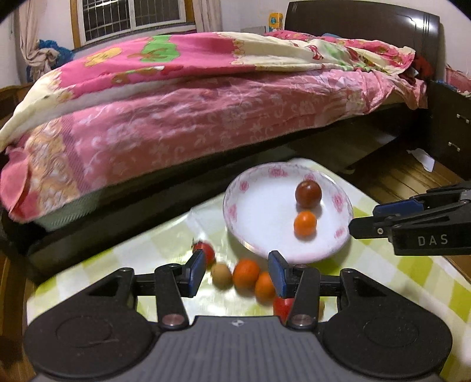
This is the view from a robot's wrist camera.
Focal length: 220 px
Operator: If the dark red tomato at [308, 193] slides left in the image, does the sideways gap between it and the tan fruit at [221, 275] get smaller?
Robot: Yes.
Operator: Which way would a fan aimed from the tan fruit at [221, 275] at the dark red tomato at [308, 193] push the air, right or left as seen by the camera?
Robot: Right.
